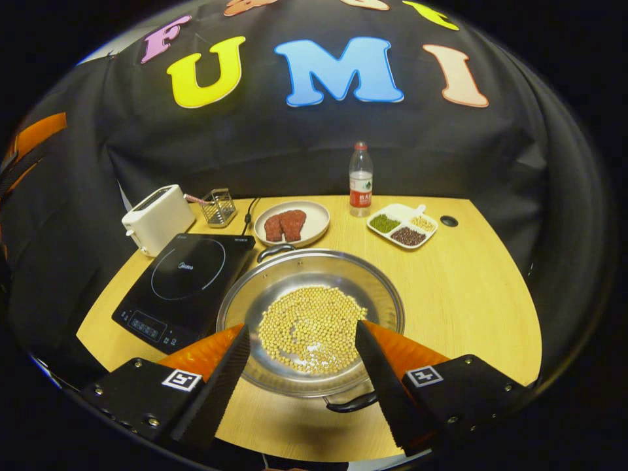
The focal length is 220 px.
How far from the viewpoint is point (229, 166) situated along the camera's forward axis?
66.8cm

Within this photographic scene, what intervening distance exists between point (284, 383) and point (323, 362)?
0.07 m

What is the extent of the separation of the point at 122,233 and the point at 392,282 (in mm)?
1097

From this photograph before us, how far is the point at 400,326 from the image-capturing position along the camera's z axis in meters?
0.24

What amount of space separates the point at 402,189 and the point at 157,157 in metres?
0.92

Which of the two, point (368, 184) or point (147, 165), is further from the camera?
point (147, 165)

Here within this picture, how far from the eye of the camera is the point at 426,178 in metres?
0.60

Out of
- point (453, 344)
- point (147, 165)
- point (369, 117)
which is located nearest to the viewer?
point (453, 344)

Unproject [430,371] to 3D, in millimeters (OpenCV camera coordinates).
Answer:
(54, 67, 64)

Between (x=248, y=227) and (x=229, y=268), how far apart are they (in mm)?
238

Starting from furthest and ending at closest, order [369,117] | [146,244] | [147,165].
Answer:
[147,165] → [369,117] → [146,244]

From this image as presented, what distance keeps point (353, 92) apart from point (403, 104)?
0.496 ft

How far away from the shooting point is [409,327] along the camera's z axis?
29.6cm

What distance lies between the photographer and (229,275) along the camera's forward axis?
36.8cm

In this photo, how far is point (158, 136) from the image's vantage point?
0.55m

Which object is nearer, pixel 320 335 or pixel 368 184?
pixel 320 335

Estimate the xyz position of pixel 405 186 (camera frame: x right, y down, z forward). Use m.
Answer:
(0.305, -0.186, 0.635)

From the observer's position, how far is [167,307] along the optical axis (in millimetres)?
297

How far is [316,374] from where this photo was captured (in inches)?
9.45

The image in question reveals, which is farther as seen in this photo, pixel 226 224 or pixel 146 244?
pixel 226 224

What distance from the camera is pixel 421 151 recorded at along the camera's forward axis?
0.54 m

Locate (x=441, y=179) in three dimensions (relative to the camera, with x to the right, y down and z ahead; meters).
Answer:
(0.429, -0.212, 0.585)

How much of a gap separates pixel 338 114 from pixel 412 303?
580 millimetres
